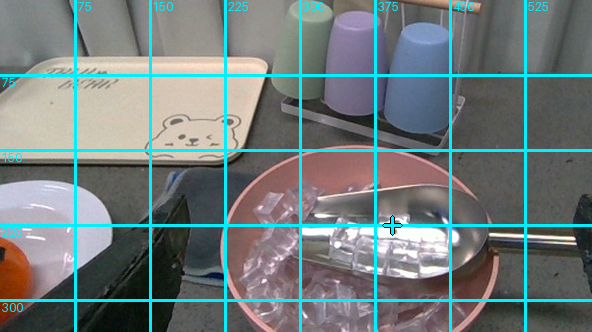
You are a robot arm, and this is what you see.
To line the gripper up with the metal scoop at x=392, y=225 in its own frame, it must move 19.2 centimeters down.
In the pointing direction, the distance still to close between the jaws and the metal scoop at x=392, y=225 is 18.7 centimeters.
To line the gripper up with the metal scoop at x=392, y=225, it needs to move 3.6 centimeters right.
